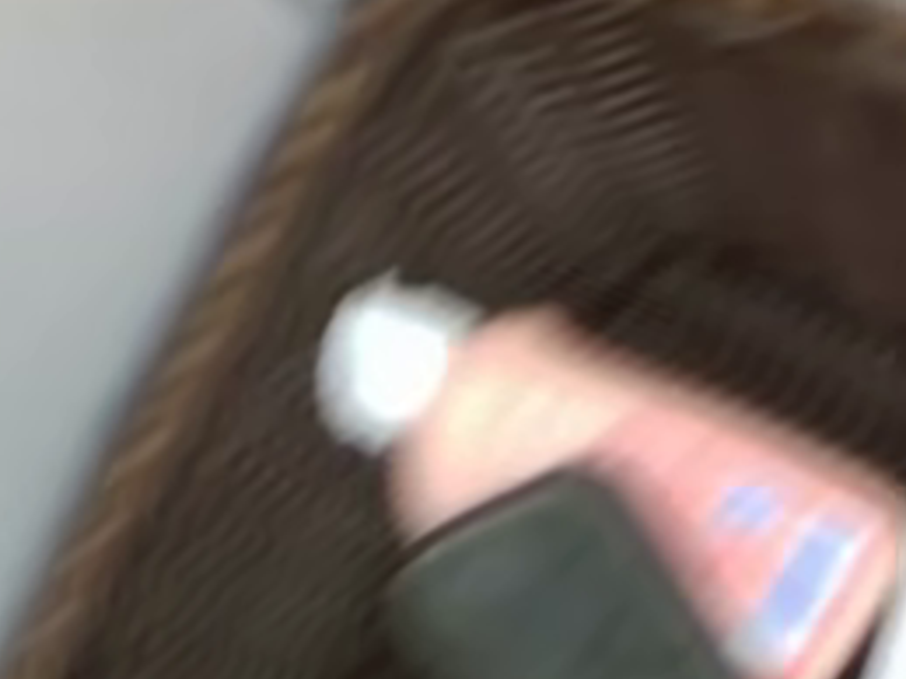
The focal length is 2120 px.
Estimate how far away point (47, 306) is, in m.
0.454
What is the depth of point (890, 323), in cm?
46.7
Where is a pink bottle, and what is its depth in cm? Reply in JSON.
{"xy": [778, 533], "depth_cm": 44.4}
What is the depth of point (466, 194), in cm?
45.1
